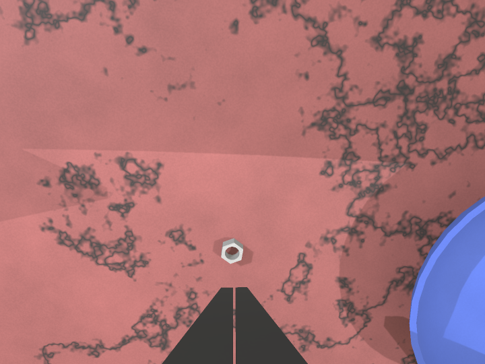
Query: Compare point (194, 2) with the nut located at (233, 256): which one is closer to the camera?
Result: Point (194, 2) is closest.
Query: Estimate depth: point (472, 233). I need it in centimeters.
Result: Somewhere near 18.9 centimeters.
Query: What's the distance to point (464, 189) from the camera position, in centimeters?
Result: Close to 18.6 centimeters.
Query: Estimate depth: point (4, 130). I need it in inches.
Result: Maybe 6.8 inches.
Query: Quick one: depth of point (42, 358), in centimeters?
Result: Roughly 20.8 centimeters from the viewpoint.
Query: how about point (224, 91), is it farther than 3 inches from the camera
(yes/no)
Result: Yes
